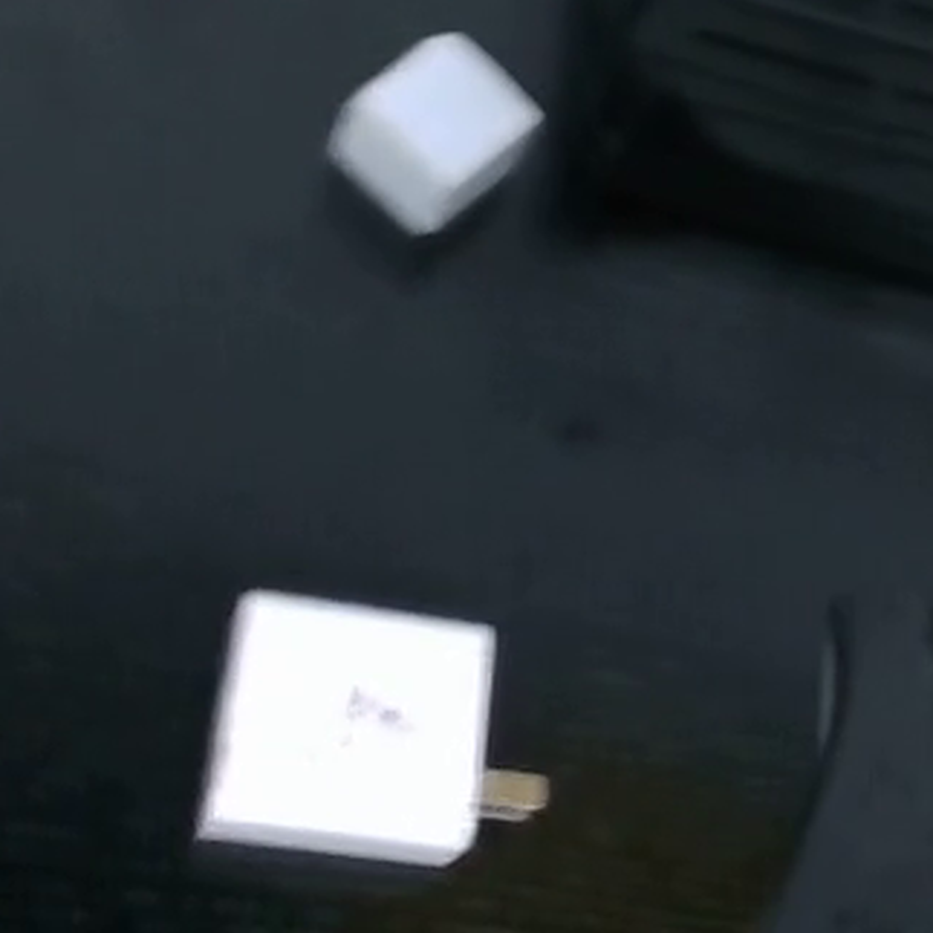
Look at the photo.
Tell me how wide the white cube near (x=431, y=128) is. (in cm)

~4.8 centimeters

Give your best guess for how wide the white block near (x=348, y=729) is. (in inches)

~2.2 inches

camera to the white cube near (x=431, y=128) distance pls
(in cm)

~44.0 centimeters

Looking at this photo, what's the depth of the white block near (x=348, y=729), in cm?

~36.3 centimeters

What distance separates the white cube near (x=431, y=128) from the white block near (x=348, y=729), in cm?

~15.3 centimeters

